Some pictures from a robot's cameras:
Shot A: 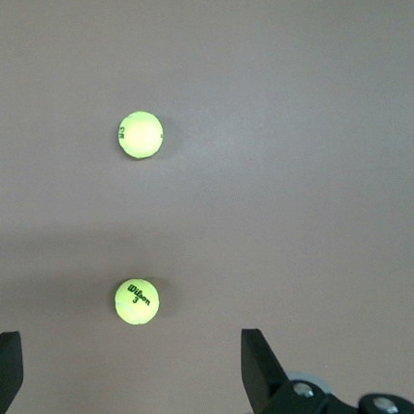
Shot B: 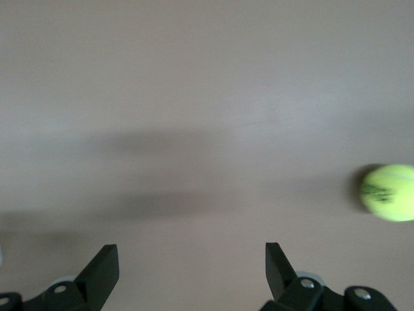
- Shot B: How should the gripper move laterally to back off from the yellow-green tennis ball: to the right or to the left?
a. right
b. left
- b
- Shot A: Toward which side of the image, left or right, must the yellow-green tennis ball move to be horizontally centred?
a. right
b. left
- a
